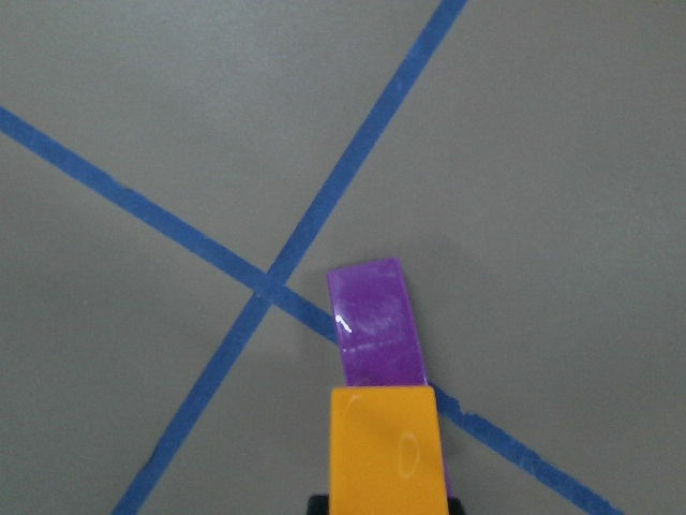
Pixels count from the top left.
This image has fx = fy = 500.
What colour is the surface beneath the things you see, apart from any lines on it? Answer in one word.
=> Grey
Depth estimate for the point at (400,293), please. Roughly is fine.
=> 20 centimeters
Need depth of the orange block at (385,449) from the camera. Roughly is fine.
=> 14 centimeters
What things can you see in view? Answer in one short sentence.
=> I can see an orange block, a purple block, crossing blue lines and small dark parts of what looks like my gripper.
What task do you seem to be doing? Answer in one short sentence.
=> I seem to be handling an orange block above a purple one, perhaps to stack it or lift it off.
